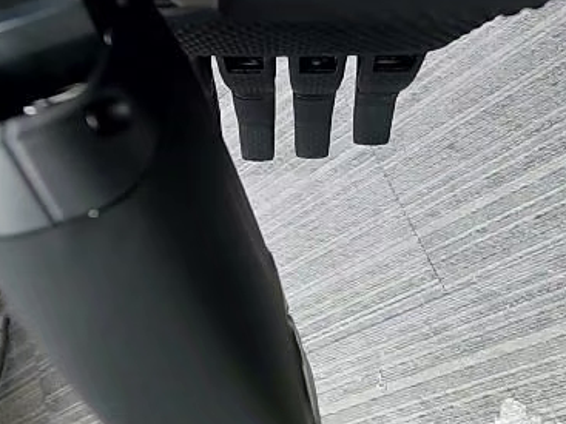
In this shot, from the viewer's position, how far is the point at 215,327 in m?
0.07

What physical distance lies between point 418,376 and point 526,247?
9.02 inches

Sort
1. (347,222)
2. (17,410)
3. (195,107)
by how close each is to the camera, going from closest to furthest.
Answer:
(195,107), (347,222), (17,410)

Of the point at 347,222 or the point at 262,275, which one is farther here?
the point at 347,222

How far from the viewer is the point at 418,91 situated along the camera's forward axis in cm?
64.8

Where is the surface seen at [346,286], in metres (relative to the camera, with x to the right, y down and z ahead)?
(0.094, 0.111, 0.711)

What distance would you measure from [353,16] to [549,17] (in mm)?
626

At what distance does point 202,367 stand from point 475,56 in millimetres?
642

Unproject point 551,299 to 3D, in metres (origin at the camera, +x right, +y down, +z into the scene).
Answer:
(0.323, 0.106, 0.565)

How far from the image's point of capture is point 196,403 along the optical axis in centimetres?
7.2

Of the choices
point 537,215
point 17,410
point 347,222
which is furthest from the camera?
point 17,410

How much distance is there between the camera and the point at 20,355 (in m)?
1.18

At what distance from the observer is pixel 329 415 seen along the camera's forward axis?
72.7cm

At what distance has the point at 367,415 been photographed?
69.4cm

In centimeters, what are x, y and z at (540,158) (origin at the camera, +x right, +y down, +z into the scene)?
(31.7, -6.7, 56.7)

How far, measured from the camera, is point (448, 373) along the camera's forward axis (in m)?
0.63

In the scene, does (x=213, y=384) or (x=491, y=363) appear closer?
(x=213, y=384)

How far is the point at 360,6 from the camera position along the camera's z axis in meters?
0.06

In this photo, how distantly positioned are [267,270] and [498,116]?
599mm

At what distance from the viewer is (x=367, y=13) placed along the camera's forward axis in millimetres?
62

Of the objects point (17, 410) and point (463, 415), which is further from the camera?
point (17, 410)

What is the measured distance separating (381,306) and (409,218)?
134 mm

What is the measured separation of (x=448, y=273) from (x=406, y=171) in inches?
5.94
